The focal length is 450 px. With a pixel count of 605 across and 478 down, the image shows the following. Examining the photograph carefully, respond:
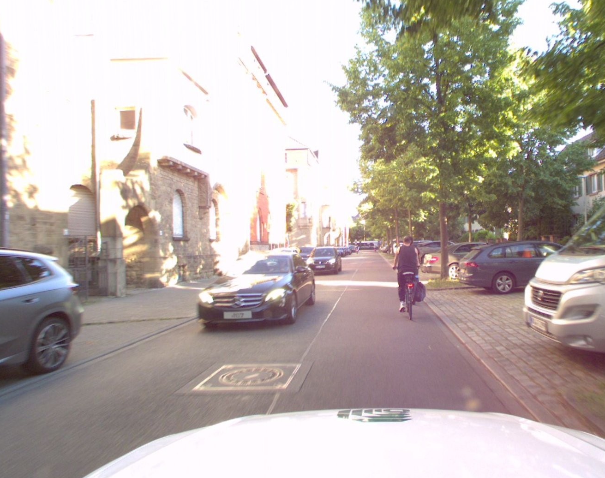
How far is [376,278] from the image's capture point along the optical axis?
65.8 feet

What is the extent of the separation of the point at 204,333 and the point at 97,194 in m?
11.8

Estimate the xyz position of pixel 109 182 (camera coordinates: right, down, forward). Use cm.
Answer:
(-594, -177, 1526)

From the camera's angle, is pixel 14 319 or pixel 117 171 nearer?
pixel 14 319

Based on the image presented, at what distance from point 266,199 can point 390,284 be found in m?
18.8

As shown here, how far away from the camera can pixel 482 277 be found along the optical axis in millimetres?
12038

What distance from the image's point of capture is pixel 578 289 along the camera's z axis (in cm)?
452

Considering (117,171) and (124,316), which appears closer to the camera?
(124,316)

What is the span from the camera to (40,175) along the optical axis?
1211 cm

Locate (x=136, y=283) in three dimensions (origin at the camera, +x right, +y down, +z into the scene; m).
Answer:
(-6.02, 1.67, 17.95)

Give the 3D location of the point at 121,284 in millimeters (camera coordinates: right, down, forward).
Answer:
(-5636, 1435, 15421)

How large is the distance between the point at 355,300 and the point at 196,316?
168 inches

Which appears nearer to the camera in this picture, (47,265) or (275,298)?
(47,265)

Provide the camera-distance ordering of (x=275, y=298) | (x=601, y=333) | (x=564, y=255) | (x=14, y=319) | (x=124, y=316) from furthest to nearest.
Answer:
(x=124, y=316) > (x=275, y=298) > (x=14, y=319) > (x=564, y=255) > (x=601, y=333)

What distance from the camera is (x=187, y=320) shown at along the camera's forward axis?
413 inches

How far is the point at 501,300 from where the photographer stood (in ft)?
34.0

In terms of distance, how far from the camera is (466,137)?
13.9 metres

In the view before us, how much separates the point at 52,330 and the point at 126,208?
9.98 m

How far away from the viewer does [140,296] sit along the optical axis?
50.8 feet

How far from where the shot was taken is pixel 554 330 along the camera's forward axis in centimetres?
472

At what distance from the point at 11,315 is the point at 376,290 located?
11.1 metres

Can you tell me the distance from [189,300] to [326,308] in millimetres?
5127

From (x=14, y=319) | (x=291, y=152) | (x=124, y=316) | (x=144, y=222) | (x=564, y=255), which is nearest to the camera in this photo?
(x=564, y=255)
